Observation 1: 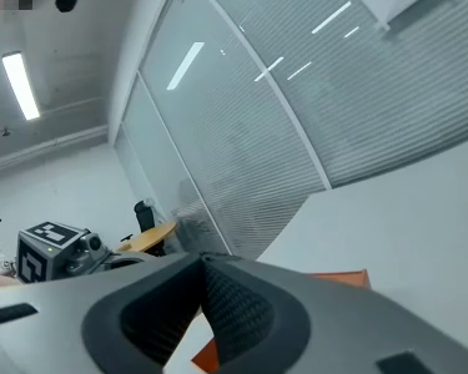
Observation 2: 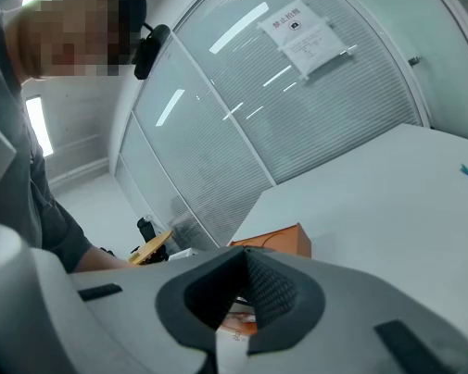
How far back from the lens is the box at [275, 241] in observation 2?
around 345mm
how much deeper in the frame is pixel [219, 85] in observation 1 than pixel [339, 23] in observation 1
around 496mm
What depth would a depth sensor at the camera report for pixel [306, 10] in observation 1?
around 575mm
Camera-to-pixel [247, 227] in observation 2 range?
around 670mm
